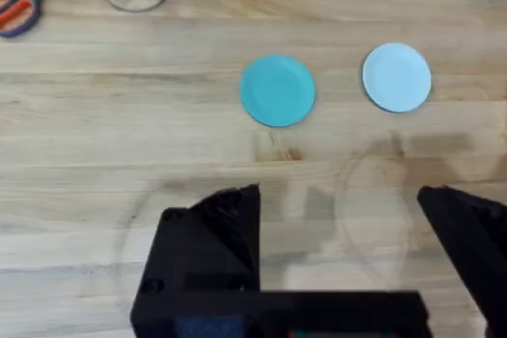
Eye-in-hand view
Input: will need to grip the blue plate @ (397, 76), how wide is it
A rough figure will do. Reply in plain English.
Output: I'd estimate 12 centimeters.
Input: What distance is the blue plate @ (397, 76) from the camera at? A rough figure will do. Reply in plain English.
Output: 57 centimeters or so.
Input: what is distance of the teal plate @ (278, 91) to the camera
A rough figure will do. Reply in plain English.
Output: Its depth is about 54 centimeters.
